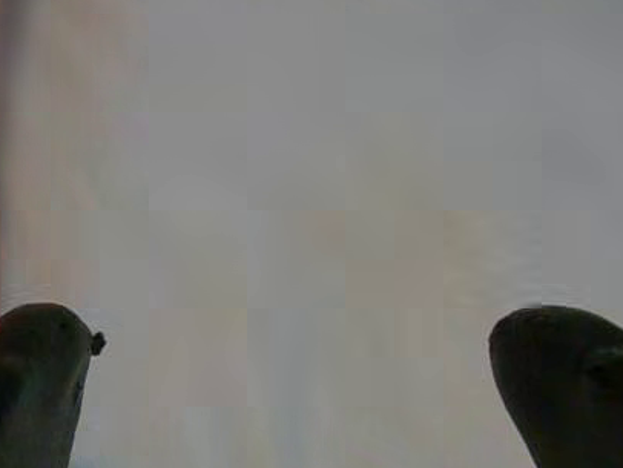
Q: Pixel <520, 278> is how far from the camera? Roughly is fine.
A: From the viewpoint of this photo, pixel <520, 278> is 10 inches away.
Q: Pixel <238, 218> is how far from the camera? Roughly is fine.
A: From the viewpoint of this photo, pixel <238, 218> is 9 inches away.
Q: Pixel <46, 9> is how far from the camera? Roughly is fine.
A: From the viewpoint of this photo, pixel <46, 9> is 12 inches away.
Q: Pixel <40, 327> is how far from the camera? Roughly is fine.
A: From the viewpoint of this photo, pixel <40, 327> is 3 inches away.
Q: Pixel <114, 166> is how far from the camera? Roughly is fine.
A: From the viewpoint of this photo, pixel <114, 166> is 9 inches away.
Q: Pixel <543, 310> is how far from the camera? Roughly is fine.
A: From the viewpoint of this photo, pixel <543, 310> is 4 inches away.
